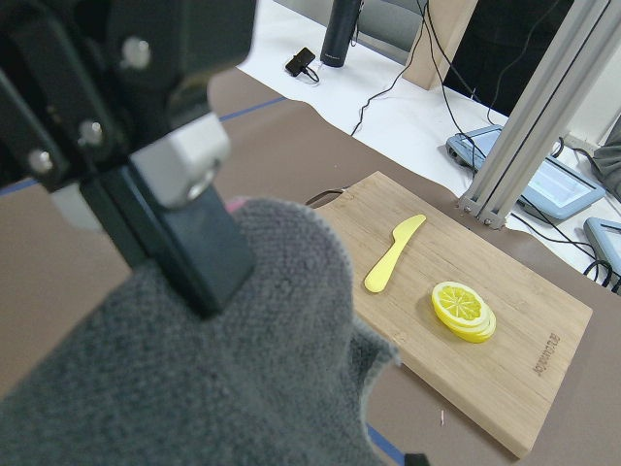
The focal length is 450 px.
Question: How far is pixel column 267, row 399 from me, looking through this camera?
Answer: 12.6 cm.

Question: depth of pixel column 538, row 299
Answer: 53.3 cm.

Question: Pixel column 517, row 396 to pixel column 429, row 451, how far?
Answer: 10.9 cm.

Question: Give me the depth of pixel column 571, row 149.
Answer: 118.4 cm.

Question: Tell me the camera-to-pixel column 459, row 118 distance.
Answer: 117.2 cm.

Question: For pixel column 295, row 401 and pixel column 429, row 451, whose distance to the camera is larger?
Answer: Pixel column 429, row 451.

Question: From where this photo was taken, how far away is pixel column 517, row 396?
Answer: 42.3 cm.

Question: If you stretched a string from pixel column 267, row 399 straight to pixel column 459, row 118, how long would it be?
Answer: 116.9 cm.

